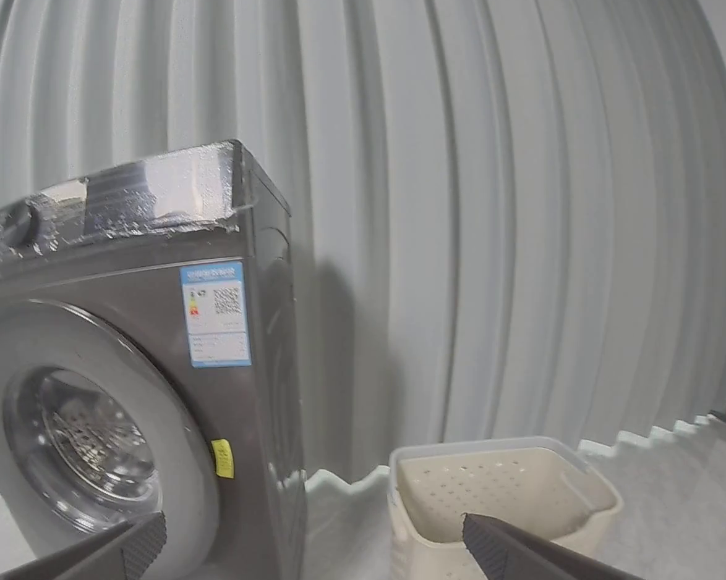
**Question:** Give the depth of the spot at pixel (295, 276) relative to the camera.
(1) 61in
(2) 34in
**Answer:** (2)

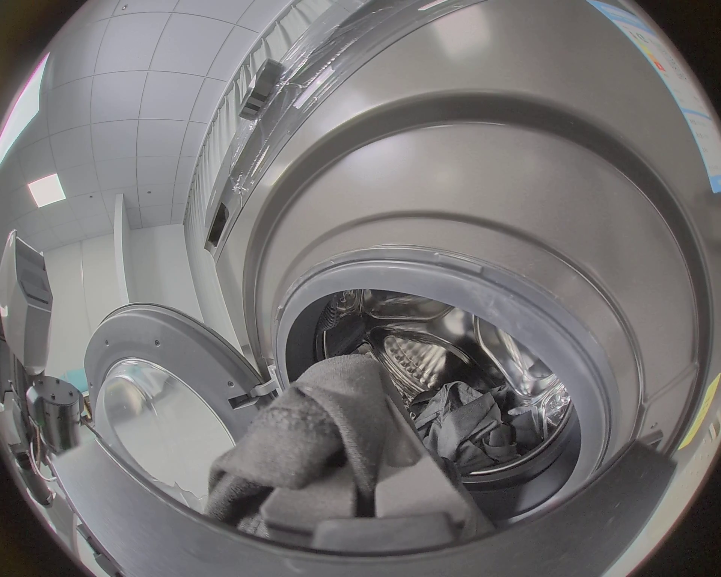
**Question:** Give the depth of the spot at pixel (251, 232) relative to the camera.
(1) 7in
(2) 4in
**Answer:** (1)

